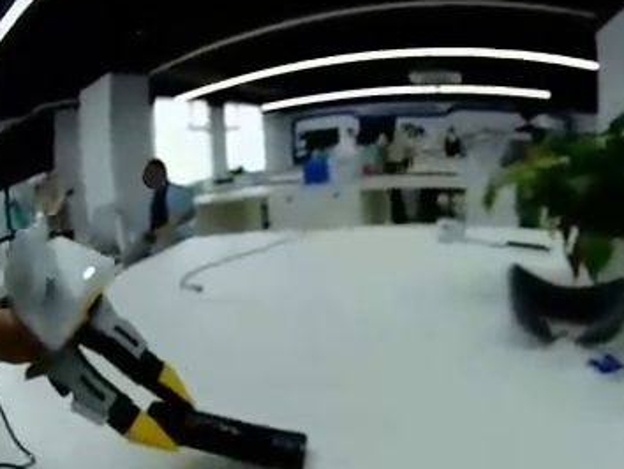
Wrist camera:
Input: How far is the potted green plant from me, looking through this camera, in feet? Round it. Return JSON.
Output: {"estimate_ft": 1}
